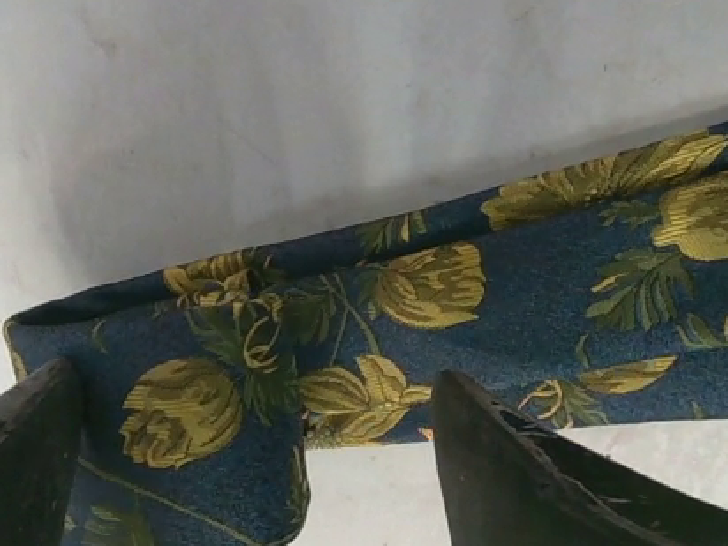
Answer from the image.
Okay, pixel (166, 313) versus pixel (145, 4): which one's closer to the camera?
Pixel (166, 313).
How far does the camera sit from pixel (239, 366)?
13.5 cm.
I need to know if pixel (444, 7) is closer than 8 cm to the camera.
No.
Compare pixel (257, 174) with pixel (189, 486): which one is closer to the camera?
Pixel (189, 486).
